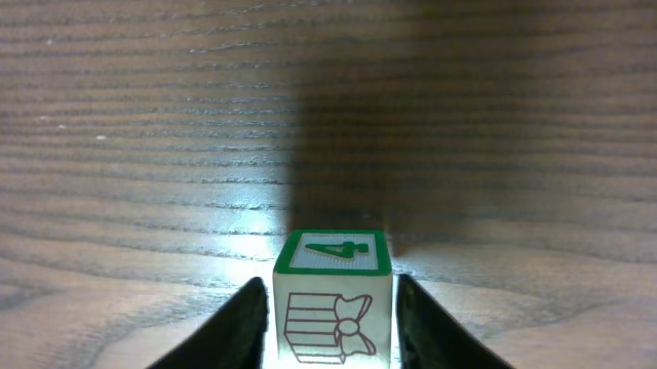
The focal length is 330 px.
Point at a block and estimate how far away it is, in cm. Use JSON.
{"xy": [332, 270], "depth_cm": 8.3}
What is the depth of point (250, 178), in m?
0.108
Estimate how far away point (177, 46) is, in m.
0.099
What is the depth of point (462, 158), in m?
0.100
